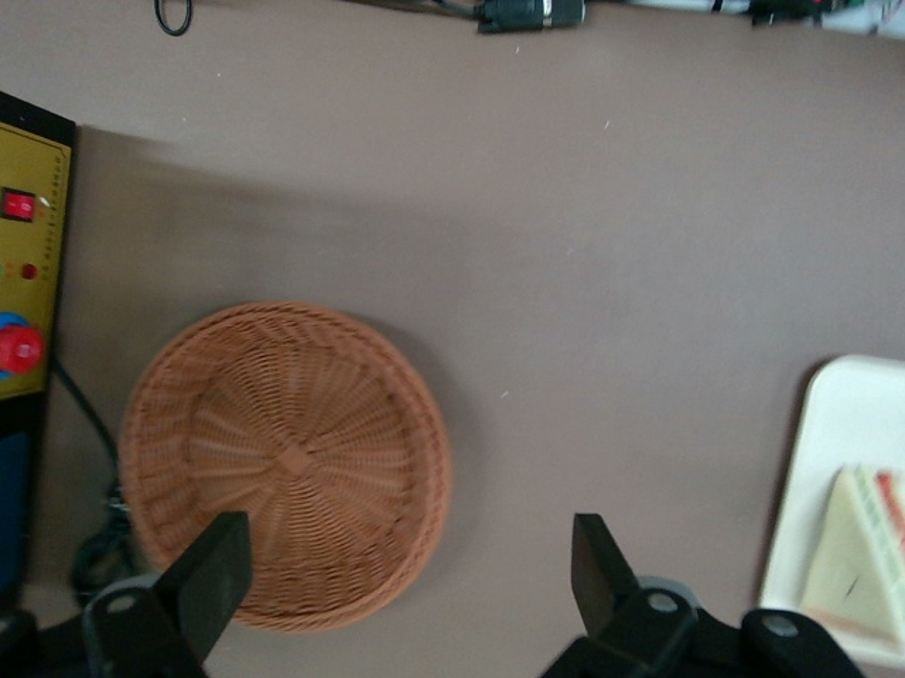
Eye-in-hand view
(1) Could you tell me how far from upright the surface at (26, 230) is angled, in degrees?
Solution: 1°
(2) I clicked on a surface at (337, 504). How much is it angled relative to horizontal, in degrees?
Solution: 1°
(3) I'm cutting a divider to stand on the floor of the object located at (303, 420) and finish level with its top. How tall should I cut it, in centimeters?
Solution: 4.4 centimeters
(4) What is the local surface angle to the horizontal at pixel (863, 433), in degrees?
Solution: 0°
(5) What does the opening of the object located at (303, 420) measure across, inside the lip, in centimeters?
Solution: 27.4 centimeters
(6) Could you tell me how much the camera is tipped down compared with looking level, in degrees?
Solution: 84°
